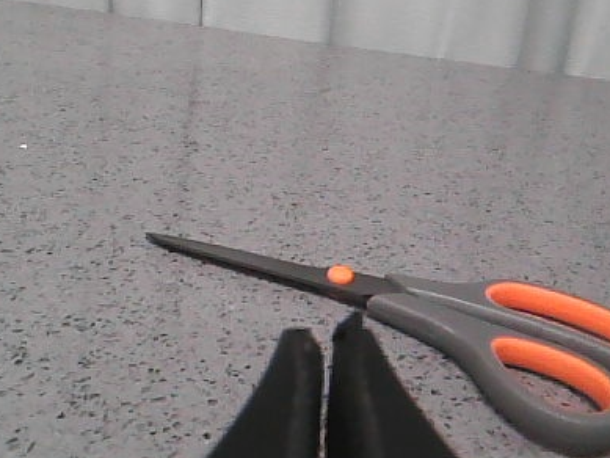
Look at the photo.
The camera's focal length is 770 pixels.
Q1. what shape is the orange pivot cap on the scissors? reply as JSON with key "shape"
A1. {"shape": "round"}

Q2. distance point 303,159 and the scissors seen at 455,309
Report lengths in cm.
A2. around 15.3 centimetres

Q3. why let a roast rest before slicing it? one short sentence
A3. Resting helps the meat hold on to its juices when you cut it.

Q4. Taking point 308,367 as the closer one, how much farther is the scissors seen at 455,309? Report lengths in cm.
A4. around 19.1 centimetres

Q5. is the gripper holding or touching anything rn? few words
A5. nothing held, fingers look empty

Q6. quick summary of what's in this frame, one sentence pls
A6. A pair of scissors with grey and orange handles lies on a speckled grey surface, with dark gripper fingers at the bottom edge and a pale backdrop behind.

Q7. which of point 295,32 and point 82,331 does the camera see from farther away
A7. point 295,32

